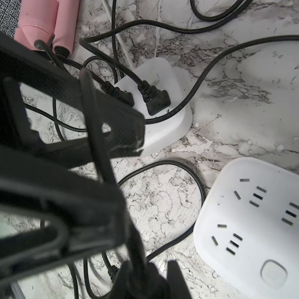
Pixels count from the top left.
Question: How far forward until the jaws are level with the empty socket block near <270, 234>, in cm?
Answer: 6 cm

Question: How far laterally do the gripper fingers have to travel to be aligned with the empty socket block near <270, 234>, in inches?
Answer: right: 4 in

